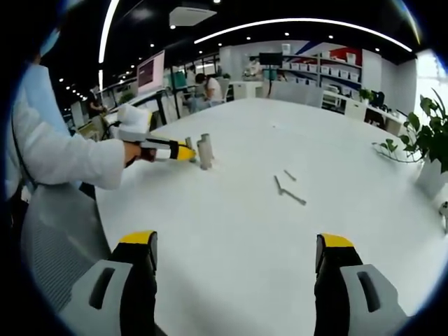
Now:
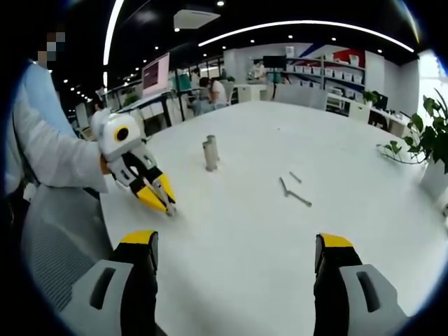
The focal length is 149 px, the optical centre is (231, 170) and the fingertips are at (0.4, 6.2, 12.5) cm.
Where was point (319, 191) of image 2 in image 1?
[314, 189]
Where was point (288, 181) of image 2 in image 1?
[283, 180]
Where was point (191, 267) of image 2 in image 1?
[187, 267]
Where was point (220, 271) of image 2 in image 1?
[215, 270]
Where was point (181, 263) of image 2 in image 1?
[178, 263]
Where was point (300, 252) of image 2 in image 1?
[295, 251]
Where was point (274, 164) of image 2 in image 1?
[269, 163]
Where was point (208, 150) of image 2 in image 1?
[203, 148]
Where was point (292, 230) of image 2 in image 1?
[287, 229]
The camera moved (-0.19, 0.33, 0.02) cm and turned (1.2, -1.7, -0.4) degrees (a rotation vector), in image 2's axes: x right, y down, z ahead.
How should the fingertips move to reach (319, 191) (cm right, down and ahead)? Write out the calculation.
In image 1: (314, 189)
Lens distortion: too large to triangulate
Depth by eye ≈ 24.4 cm
Right of the camera ≈ 16.7 cm
Down from the camera ≈ 3.9 cm
Offset = (right, down, depth) − fingertips = (16.7, 3.9, 24.4) − (0.4, 6.2, 12.5) = (16.3, -2.3, 11.9) cm
Between the fingers? no
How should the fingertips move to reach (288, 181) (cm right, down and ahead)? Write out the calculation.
In image 1: (283, 180)
Lens distortion: small
Without the rotation = (283, 180) rotated by (-1.2, 1.7, 0.4) degrees = (288, 184)
Parallax in y = 184 − 181 = 3 px, too small to triangulate
Depth by eye ≈ 27.6 cm
Right of the camera ≈ 11.2 cm
Down from the camera ≈ 2.2 cm
Offset = (right, down, depth) − fingertips = (11.2, 2.2, 27.6) − (0.4, 6.2, 12.5) = (10.8, -4.0, 15.1) cm
Between the fingers? no
